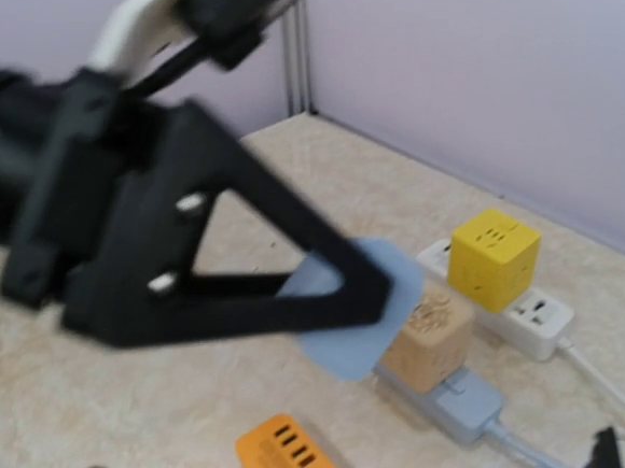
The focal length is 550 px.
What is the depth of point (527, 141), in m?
0.655
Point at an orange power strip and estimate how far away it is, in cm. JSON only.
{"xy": [278, 443], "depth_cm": 37.1}
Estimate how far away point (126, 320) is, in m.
0.127
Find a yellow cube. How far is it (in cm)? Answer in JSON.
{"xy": [494, 250], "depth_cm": 45.0}
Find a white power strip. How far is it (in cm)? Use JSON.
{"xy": [537, 320], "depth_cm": 46.4}
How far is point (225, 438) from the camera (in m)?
0.410
